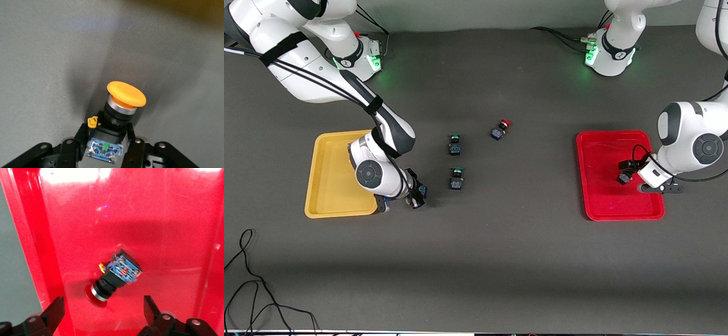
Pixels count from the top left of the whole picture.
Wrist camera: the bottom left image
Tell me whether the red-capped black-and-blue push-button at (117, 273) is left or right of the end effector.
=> Right
